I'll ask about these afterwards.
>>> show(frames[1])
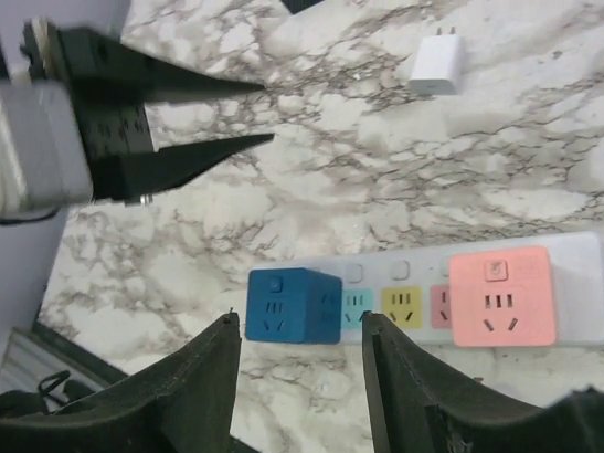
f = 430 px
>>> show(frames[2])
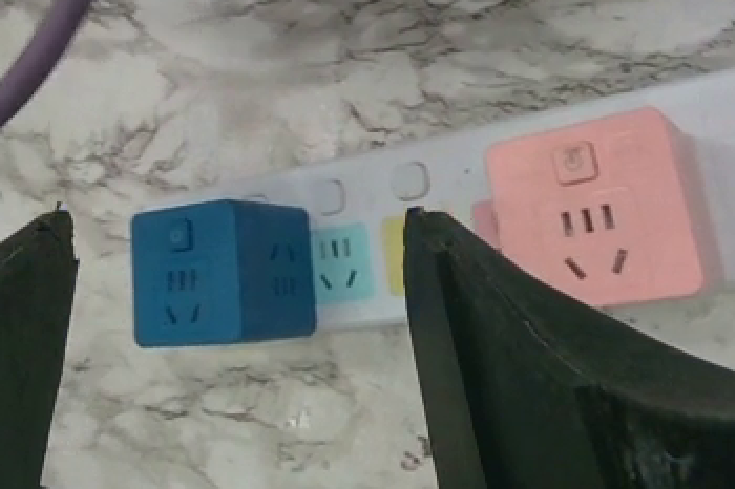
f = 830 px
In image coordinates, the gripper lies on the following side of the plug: right.
